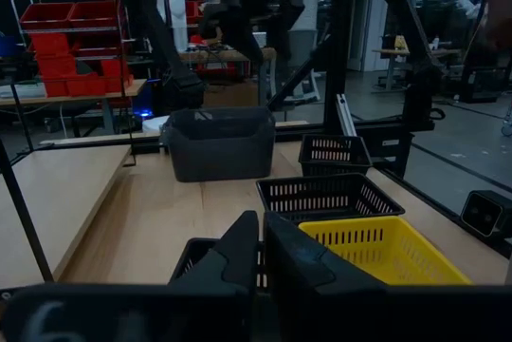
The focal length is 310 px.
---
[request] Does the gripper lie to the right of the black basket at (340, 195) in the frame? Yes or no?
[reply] No.
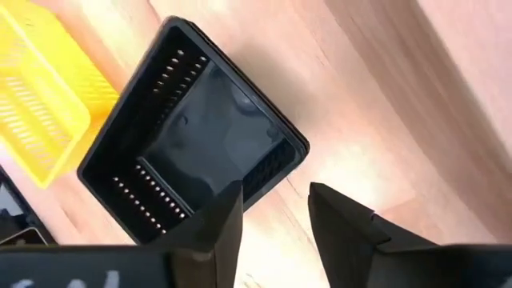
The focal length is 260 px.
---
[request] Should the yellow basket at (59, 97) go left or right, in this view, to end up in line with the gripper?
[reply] right
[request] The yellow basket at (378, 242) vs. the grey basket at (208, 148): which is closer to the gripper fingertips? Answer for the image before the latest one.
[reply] yellow basket
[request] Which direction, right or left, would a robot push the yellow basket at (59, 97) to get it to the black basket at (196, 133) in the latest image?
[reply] right
